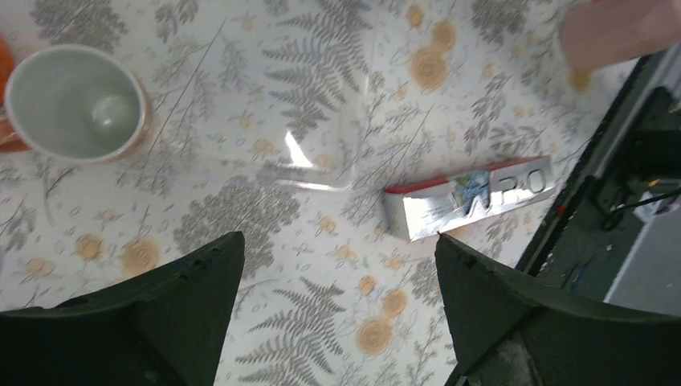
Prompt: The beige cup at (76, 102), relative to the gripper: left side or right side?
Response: left

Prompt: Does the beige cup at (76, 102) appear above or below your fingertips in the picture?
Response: above

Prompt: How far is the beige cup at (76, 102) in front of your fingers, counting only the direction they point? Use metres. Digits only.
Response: 0.143

